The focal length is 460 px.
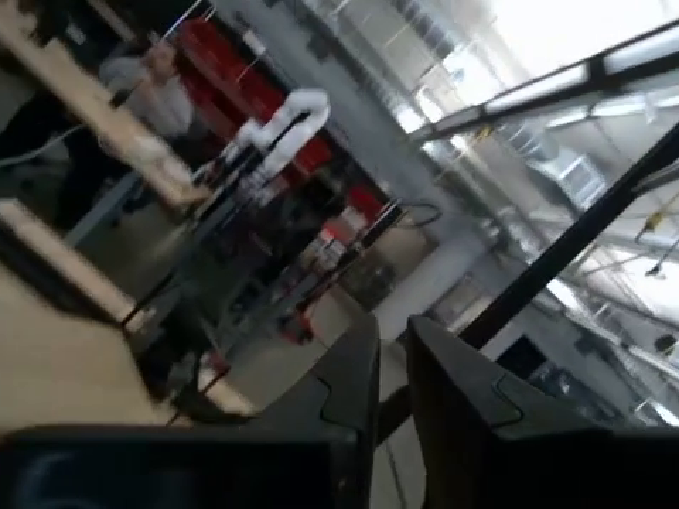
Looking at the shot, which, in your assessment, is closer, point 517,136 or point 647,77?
point 647,77

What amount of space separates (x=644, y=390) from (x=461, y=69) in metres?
3.777

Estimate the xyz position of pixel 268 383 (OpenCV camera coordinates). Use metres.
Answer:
(-0.516, 0.941, 3.339)

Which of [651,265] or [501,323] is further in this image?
[651,265]

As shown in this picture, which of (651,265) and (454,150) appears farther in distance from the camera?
(454,150)

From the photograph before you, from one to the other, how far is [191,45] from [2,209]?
155.77 inches

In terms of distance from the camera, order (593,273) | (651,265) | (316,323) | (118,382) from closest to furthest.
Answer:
1. (118,382)
2. (651,265)
3. (593,273)
4. (316,323)

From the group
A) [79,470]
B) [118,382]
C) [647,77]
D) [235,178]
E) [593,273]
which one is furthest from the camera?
[593,273]

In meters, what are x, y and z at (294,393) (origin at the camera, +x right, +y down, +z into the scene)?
(-0.006, 0.020, 0.067)

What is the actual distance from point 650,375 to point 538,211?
2058 mm

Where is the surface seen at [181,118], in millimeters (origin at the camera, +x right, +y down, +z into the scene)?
(-972, -843, 2867)

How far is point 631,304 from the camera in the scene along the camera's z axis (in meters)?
4.248

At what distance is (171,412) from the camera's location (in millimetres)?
763

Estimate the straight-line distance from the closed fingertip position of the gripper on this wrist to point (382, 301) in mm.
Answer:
4997

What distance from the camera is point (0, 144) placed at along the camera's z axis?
8.715 feet

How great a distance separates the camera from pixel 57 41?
240.9cm

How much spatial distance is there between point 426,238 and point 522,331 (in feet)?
4.596

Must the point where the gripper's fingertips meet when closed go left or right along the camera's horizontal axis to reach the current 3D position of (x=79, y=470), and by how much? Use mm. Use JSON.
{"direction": "left", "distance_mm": 33}

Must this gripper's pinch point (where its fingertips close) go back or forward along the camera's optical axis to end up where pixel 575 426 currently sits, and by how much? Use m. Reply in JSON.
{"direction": "back", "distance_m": 0.054}

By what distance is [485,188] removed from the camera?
4722 mm

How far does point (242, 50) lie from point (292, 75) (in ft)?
1.638

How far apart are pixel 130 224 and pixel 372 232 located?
225.3cm

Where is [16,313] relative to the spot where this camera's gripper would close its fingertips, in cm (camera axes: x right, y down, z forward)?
(-42.9, 5.5, 48.8)

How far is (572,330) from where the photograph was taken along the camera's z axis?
15.387 feet

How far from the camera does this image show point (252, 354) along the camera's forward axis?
3.543 metres

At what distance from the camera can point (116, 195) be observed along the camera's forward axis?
2.237 metres

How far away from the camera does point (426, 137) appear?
442.3 centimetres
